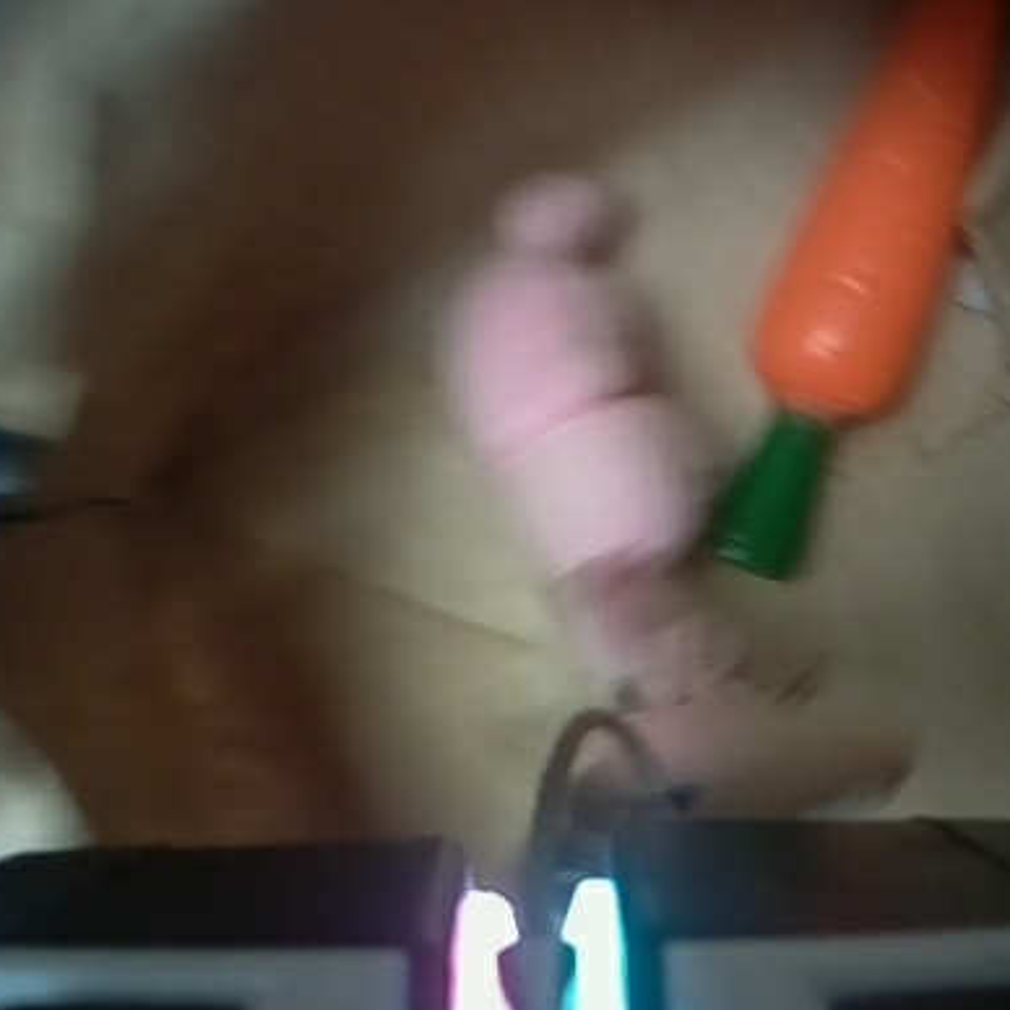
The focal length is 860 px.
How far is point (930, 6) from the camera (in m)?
0.147
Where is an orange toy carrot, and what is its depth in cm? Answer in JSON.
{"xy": [862, 274], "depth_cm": 14.8}
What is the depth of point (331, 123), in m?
0.160
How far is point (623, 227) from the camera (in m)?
0.178
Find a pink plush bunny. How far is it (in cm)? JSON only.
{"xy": [594, 462], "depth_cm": 16.6}
